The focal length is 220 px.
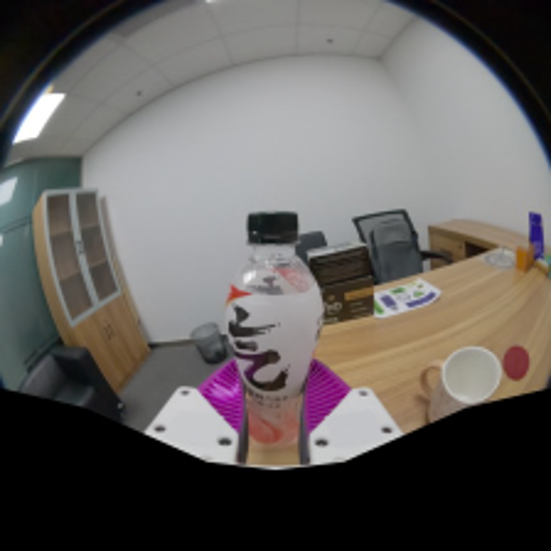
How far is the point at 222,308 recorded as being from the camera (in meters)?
1.881

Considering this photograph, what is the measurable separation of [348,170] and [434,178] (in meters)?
0.922

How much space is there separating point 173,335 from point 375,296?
6.737ft

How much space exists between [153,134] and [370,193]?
2042 mm

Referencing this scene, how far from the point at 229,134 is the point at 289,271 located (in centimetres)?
182.7

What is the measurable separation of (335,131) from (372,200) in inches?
25.67

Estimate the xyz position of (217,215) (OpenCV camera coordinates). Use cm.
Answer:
(-47.2, -48.3, 165.9)

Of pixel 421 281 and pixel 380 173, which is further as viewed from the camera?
pixel 380 173

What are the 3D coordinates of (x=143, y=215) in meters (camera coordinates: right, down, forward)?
(-1.225, -0.553, 1.670)

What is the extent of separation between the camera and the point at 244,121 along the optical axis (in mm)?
1427

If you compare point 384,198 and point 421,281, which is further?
point 384,198

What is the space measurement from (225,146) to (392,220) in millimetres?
1384

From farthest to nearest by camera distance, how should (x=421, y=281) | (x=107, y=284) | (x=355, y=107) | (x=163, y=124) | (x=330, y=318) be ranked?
1. (x=107, y=284)
2. (x=163, y=124)
3. (x=355, y=107)
4. (x=421, y=281)
5. (x=330, y=318)

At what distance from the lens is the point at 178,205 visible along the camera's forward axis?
1.643 metres

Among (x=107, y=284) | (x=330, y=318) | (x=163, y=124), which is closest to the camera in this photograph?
(x=330, y=318)

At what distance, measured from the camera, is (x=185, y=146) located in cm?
149.2

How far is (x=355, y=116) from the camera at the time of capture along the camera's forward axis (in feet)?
4.459

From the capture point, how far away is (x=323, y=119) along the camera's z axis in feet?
4.567

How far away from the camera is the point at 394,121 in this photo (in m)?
1.327

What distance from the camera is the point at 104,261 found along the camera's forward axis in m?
1.591

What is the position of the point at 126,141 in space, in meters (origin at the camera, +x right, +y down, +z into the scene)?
(-1.538, -1.374, 1.449)

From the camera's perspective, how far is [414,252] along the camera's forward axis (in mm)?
1115

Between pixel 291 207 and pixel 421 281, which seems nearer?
pixel 421 281
